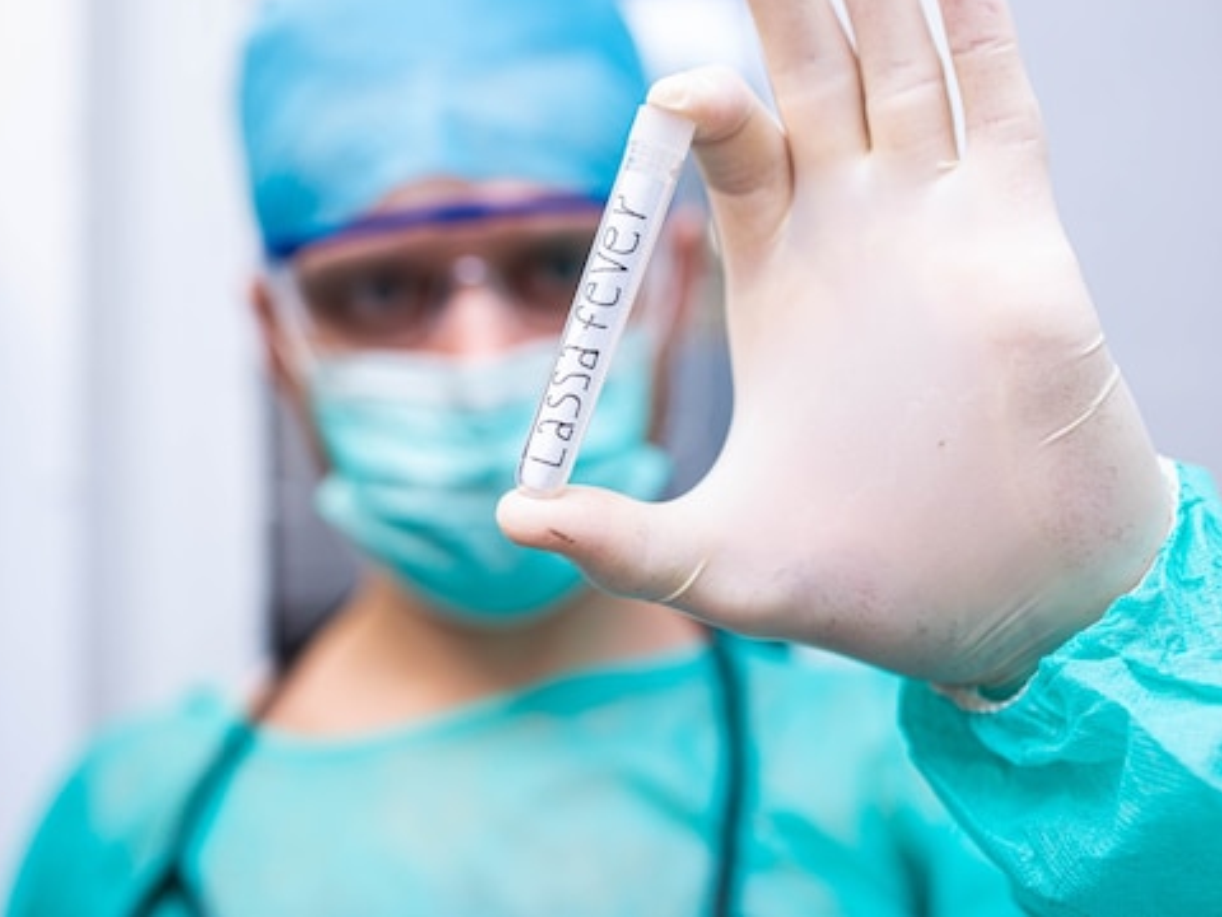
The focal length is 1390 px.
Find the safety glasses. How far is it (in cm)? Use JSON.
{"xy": [436, 266], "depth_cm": 64.0}
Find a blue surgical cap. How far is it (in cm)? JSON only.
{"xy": [434, 72], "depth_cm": 64.3}
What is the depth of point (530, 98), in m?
0.644
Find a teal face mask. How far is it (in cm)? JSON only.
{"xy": [464, 464], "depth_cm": 59.1}
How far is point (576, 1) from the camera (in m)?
0.676
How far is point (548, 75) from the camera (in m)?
0.654
